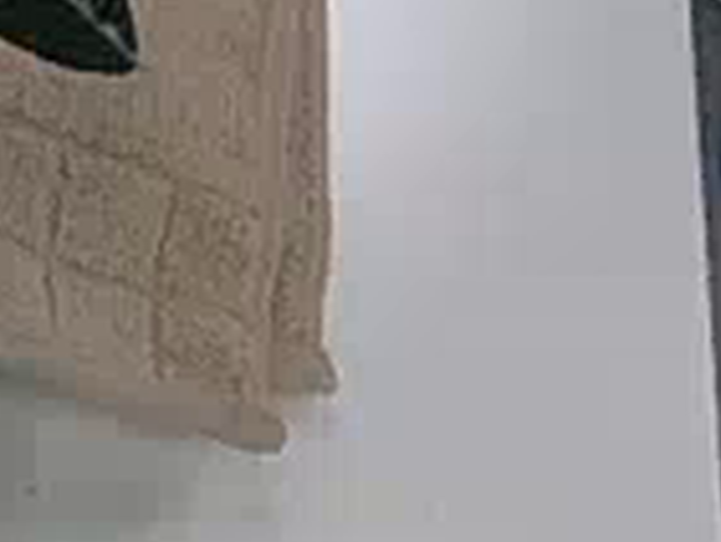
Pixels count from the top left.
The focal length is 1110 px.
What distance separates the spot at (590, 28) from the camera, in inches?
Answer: 19
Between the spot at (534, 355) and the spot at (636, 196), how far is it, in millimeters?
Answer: 105
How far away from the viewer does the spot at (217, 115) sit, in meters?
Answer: 0.31
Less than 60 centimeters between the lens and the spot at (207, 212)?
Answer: Yes.
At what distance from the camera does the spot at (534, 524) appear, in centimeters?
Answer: 37
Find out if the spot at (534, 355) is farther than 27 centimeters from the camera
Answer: Yes.
